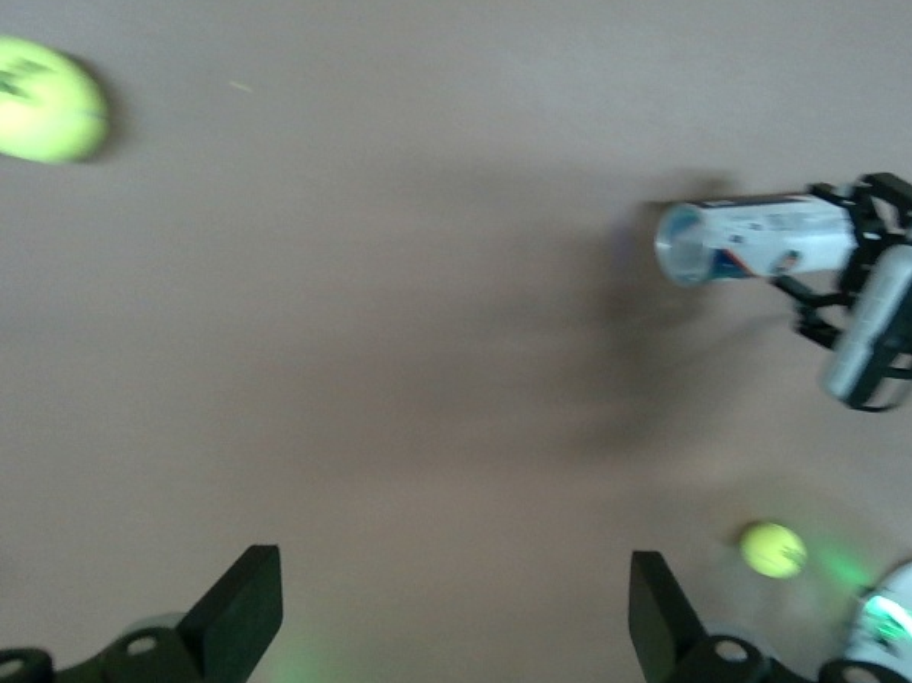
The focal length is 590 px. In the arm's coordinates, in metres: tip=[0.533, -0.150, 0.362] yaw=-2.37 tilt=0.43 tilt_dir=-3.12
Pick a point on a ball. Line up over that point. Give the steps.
Ball: at (52, 104)
Going straight down, the gripper lands at: (336, 282)
Offset right in the image ≈ -0.153 m
Offset up in the image ≈ 0.135 m
Image right, in the arm's axes = (cos(yaw), sin(yaw)) = (cos(-2.37), sin(-2.37)) = (-0.717, -0.697)
Image up, in the arm's axes = (-sin(yaw), cos(yaw)) = (0.697, -0.717)
Move = offset right × image right + offset up × image up = -0.153 × (-0.717, -0.697) + 0.135 × (0.697, -0.717) = (0.204, 0.010) m
Goal = tip + move = (0.533, -0.150) + (0.204, 0.010) = (0.737, -0.140) m
Distance to move = √(0.204² + 0.010²) = 0.204 m
Lined up before the move (within 0.02 m)? 0.204 ≥ 0.02, so no
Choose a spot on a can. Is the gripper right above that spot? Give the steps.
Can: at (769, 234)
Going straight down, the gripper lands at: (336, 282)
Offset right in the image ≈ 0.326 m
Offset up in the image ≈ 0.035 m
Image right, in the arm's axes = (cos(yaw), sin(yaw)) = (cos(-2.37), sin(-2.37)) = (-0.717, -0.697)
Image up, in the arm's axes = (-sin(yaw), cos(yaw)) = (0.697, -0.717)
Move = offset right × image right + offset up × image up = 0.326 × (-0.717, -0.697) + 0.035 × (0.697, -0.717) = (-0.209, -0.252) m
Goal = tip + move = (0.533, -0.150) + (-0.209, -0.252) = (0.324, -0.402) m
Distance to move = √((-0.209)² + (-0.252)²) = 0.327 m
Lined up (within 0.02 m)? 0.327 ≥ 0.02, so no
